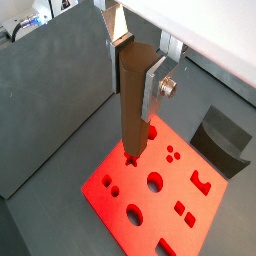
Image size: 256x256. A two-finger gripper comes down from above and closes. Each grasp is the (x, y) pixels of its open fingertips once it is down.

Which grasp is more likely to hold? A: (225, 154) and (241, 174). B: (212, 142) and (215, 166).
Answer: B

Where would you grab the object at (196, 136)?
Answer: [[230, 152], [236, 176]]

